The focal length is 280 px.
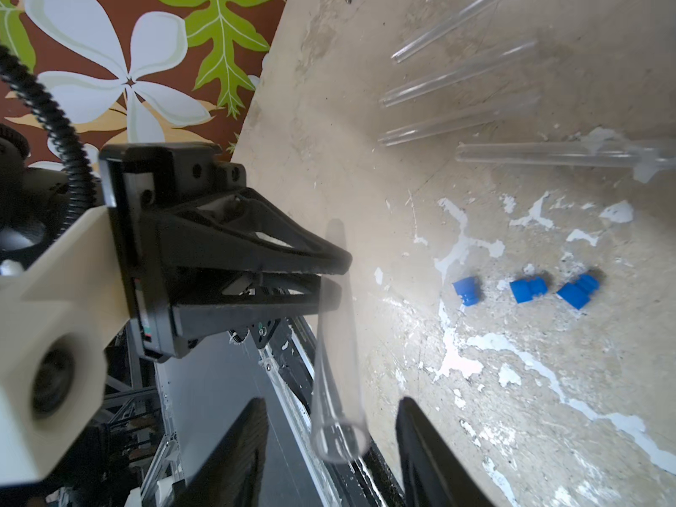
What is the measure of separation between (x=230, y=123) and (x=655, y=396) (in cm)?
71.2

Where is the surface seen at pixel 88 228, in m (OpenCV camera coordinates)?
(-0.097, -0.009, 0.107)

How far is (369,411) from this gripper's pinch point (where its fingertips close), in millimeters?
246

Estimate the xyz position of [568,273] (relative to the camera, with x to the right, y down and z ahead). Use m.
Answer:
(0.161, 0.013, 0.204)

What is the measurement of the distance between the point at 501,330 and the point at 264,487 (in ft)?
1.35

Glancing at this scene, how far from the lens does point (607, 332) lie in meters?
0.19

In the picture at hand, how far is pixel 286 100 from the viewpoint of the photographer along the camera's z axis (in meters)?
0.47

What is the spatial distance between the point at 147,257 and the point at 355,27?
0.39 meters

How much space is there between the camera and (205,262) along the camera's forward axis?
0.409 feet

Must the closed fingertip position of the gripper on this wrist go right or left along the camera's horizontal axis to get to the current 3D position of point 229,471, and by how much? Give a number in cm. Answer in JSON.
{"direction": "left", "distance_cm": 2.2}

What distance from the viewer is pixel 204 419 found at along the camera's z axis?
596mm

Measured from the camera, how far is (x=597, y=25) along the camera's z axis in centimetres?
20.3

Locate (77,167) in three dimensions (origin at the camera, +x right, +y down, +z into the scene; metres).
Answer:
(-0.119, -0.037, 0.125)

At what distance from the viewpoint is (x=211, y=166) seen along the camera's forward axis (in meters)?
0.15

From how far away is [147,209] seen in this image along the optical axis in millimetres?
122

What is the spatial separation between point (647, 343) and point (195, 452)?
0.75 metres

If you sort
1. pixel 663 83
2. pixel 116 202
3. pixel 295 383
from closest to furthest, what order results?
pixel 116 202, pixel 663 83, pixel 295 383

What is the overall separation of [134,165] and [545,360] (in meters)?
0.27

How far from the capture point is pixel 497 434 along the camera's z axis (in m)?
0.23

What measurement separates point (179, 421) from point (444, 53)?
859 mm

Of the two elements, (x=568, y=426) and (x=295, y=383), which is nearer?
(x=568, y=426)

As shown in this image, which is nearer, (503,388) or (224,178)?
(224,178)

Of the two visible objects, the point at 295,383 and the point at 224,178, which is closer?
the point at 224,178

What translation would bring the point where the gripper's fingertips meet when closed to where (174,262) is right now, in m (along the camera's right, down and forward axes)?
(-0.070, -0.047, 0.029)

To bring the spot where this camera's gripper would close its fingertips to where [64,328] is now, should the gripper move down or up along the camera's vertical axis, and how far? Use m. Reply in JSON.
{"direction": "up", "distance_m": 0.031}

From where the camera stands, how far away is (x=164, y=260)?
0.406 ft

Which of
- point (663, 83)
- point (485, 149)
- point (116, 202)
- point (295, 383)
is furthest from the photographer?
point (295, 383)
